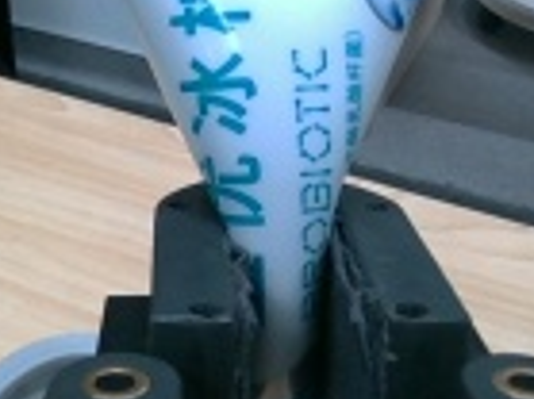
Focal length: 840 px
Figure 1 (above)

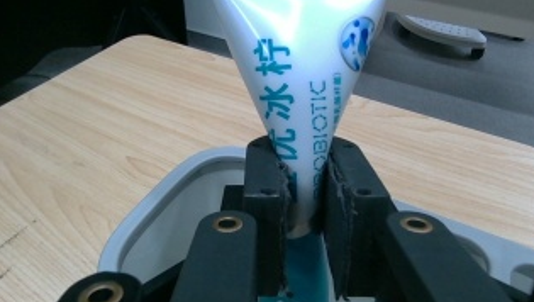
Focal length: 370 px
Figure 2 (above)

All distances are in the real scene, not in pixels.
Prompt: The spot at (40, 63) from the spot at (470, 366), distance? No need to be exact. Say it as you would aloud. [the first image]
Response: Seventy inches.

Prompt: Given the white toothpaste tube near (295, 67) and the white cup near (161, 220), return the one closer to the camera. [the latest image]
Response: The white toothpaste tube.

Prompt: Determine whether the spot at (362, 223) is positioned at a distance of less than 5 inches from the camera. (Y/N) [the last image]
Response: Y.

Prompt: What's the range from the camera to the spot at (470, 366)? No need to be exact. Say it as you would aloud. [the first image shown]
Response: Three inches.

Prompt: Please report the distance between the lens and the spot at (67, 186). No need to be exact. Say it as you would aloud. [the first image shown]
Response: Fifteen inches.

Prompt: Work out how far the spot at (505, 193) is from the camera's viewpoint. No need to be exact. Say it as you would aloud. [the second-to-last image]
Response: Fifty-seven inches.

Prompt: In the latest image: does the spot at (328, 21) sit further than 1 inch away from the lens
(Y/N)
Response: Y.

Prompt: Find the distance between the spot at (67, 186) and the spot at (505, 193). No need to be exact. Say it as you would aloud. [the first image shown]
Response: Forty-six inches.

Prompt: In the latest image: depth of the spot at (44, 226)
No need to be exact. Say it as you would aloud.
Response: Ten inches.

